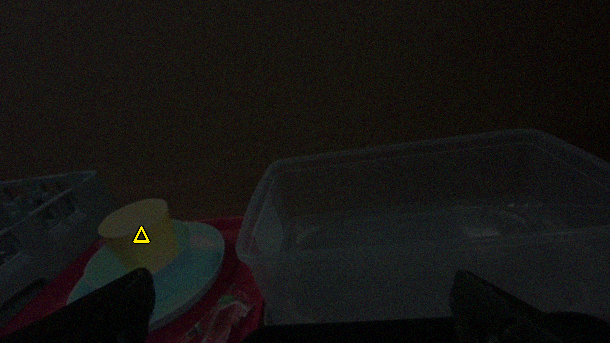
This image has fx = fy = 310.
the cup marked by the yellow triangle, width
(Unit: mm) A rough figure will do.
68

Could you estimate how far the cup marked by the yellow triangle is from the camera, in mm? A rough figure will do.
326

